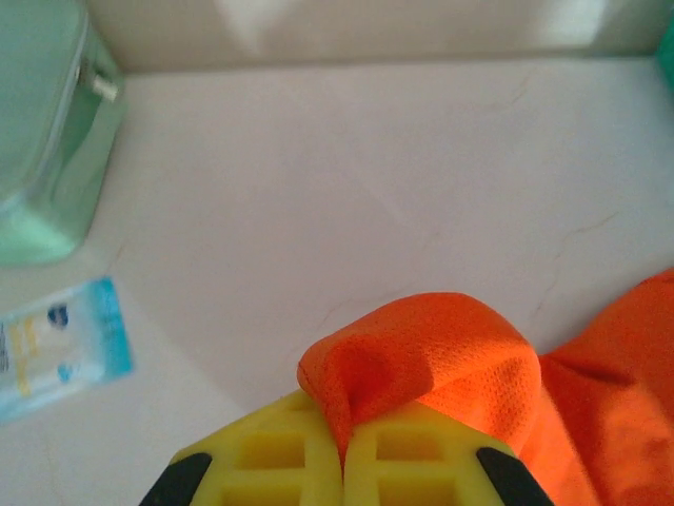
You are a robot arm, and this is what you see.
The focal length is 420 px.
Seen from the camera, the spot at column 365, row 421 lies at a depth of 7.3 cm.
The case @ column 42, row 137 sits 33.3 cm from the camera.
Comparing the spot at column 81, row 58 with the spot at column 424, row 57, the object at greater depth is the spot at column 424, row 57.
The distance from the camera to the spot at column 460, row 237 is 40.3 cm.
In camera coordinates, the small blue-and-white packet @ column 57, row 347 has a depth of 34.4 cm.
